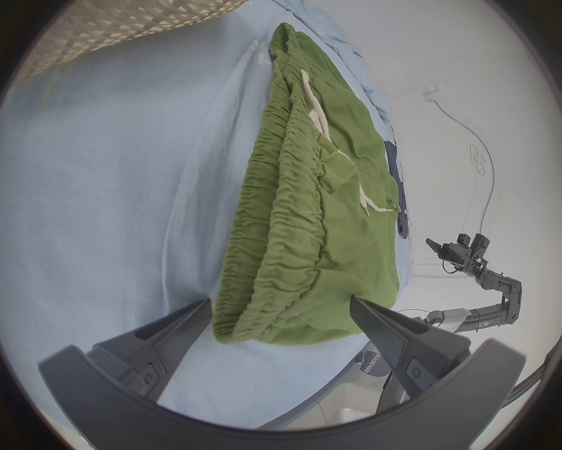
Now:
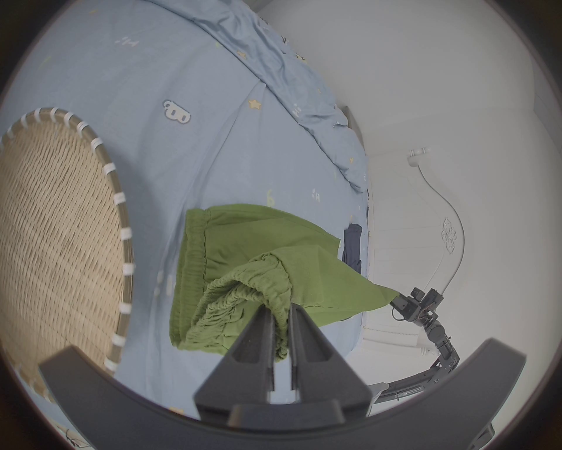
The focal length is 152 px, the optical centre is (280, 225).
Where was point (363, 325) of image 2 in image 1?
[411, 261]
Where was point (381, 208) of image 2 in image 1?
[407, 142]
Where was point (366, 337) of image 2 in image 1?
[416, 274]
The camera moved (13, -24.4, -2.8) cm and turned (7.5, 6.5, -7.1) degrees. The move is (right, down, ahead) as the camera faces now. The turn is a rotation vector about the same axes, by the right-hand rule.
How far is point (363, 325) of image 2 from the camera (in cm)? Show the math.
In image 1: (411, 261)
Lens distortion: too large to triangulate
Depth by eye ≈ 79.3 cm
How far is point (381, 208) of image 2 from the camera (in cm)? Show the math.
In image 1: (407, 142)
Lens distortion: too large to triangulate
Depth by eye ≈ 99.5 cm
